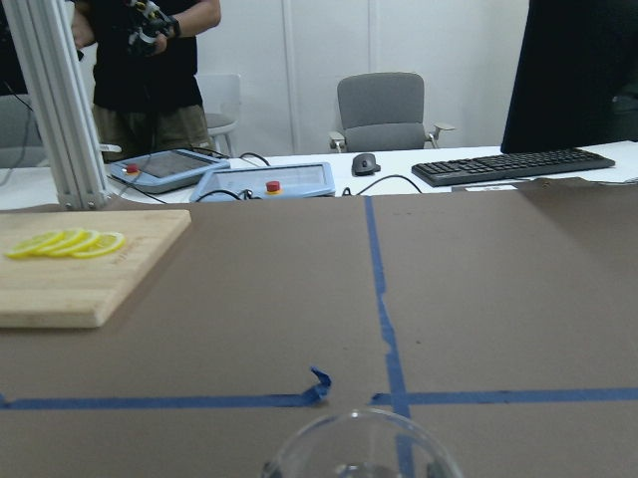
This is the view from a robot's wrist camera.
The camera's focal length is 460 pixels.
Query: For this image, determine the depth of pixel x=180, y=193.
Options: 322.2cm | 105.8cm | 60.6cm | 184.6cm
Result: 105.8cm
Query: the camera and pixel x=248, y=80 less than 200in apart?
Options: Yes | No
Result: Yes
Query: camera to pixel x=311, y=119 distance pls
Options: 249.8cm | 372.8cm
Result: 249.8cm
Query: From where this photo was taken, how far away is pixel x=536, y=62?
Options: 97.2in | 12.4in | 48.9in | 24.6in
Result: 24.6in
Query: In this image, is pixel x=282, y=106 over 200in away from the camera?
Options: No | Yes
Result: No
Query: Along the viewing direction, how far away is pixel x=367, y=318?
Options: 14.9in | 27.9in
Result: 14.9in
